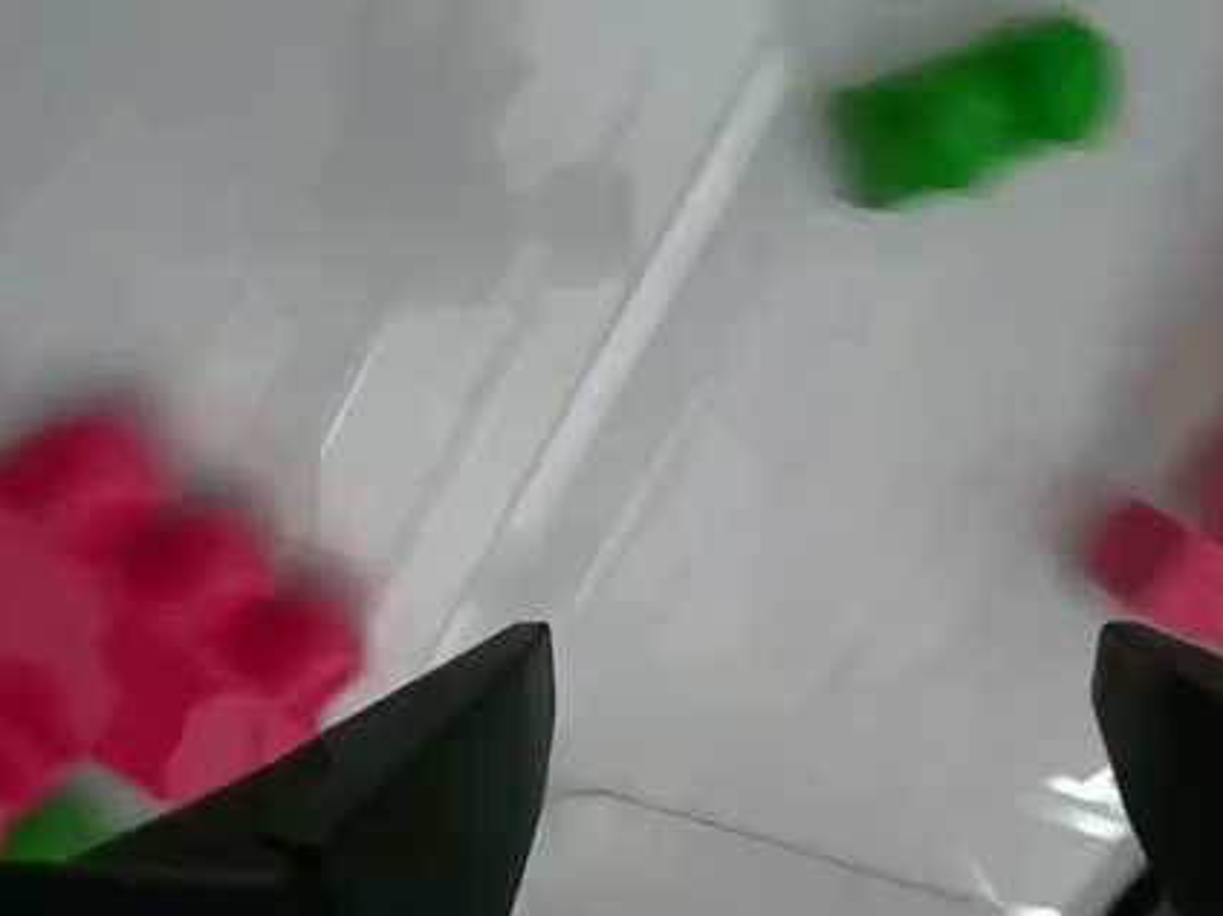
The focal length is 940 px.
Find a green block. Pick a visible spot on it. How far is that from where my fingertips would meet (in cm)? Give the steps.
Where the fingertips would meet: pixel (821, 685), depth ≈ 10.9 cm
Green block: pixel (972, 108), depth ≈ 22.1 cm
Forward = object depth - fingertip depth = 22.1 - 10.9 = 11.2 cm
Right of the fingertips ≈ 4.7 cm
Down from the fingertips ≈ -11.7 cm
Distance = √(forward² + right² + down²) = √(11.2² + 4.7² + (-11.7)²) = 16.9 cm
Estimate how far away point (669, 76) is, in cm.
23.7
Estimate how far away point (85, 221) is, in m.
0.216
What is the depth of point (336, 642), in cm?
24.2
